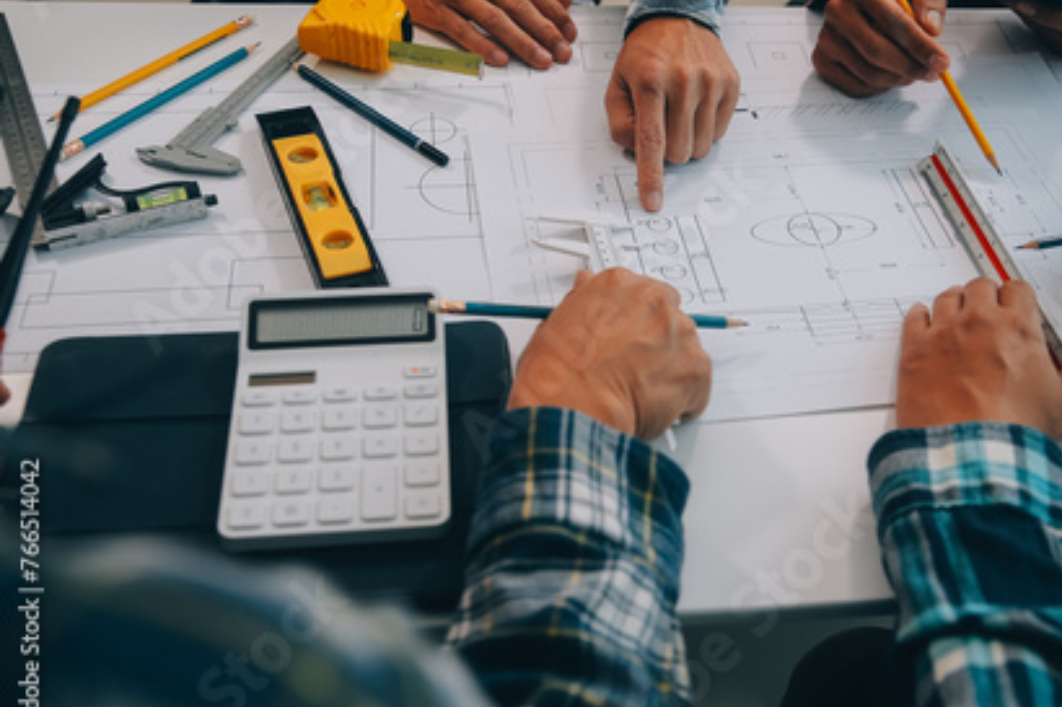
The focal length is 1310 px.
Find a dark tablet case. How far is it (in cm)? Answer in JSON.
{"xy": [180, 431], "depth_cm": 63.2}
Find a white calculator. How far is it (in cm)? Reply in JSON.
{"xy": [338, 420], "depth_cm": 63.7}
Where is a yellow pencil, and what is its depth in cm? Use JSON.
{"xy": [944, 73], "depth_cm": 87.8}
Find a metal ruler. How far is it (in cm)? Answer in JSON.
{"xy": [1006, 270], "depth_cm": 76.5}
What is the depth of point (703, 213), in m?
0.791
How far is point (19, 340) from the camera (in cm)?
67.2
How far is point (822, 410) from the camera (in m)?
0.698
